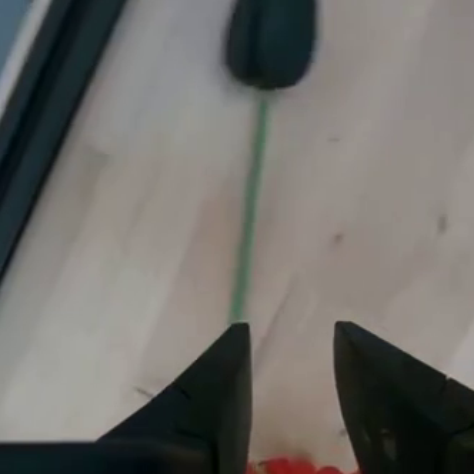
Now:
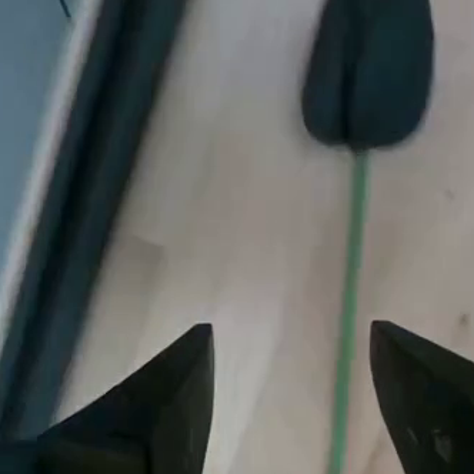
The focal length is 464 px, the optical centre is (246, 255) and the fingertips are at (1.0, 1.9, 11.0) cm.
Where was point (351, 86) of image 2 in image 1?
[258, 31]
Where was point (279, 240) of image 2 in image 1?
[197, 162]
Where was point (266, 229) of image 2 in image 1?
[188, 151]
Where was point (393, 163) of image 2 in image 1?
[290, 106]
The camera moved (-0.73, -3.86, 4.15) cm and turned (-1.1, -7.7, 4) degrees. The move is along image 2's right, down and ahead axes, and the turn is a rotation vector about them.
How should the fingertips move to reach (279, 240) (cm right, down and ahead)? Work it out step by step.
Same point in image 1: (197, 162)
Lens distortion: small
Corrected for the turn = (197, 162) rotated by (1.1, 7.7, -4) degrees = (253, 155)
Parallax in y = 155 - 240 = -85 px
Pixels from centre = 155 - 255 = -100 px
Depth = (focal length * move down - pixels from centre * move ahead) / parallax = (464 * (-3.86) - (-100) * 4.15) / (-85) = (-1791.04 - (-415)) / (-85) = -1376.04 / (-85) = 16.2 cm
Right of the camera = (x - centre x) * depth / focal length = (279 - 246) * 16.2 / 464 = 1.2 cm
Down from the camera = (y - centre y) * depth / focal length = (240 - 255) * 16.2 / 464 = -0.5 cm
From the fingertips = (right, down, depth) - fingertips = (1.2, -0.5, 16.2) - (1.0, 1.9, 11.0) = (0.2, -2.4, 5.2) cm
Between the fingers? no
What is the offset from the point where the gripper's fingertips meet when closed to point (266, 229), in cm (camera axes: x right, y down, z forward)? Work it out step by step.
Same point in image 1: (188, 151)
Lens distortion: small
Corrected for the turn = (188, 151) rotated by (1.1, 7.7, -4) degrees = (243, 145)
Parallax in y = 145 - 229 = -84 px
Pixels from centre = 145 - 255 = -110 px
Depth = (focal length * move down - pixels from centre * move ahead) / parallax = (464 * (-3.86) - (-110) * 4.15) / (-84) = (-1791.04 - (-456.5)) / (-84) = -1334.54 / (-84) = 15.9 cm
Right of the camera = (x - centre x) * depth / focal length = (266 - 246) * 15.9 / 464 = 0.7 cm
Down from the camera = (y - centre y) * depth / focal length = (229 - 255) * 15.9 / 464 = -0.9 cm
From the fingertips = (right, down, depth) - fingertips = (0.7, -0.9, 15.9) - (1.0, 1.9, 11.0) = (-0.3, -2.8, 4.9) cm
Between the fingers? no
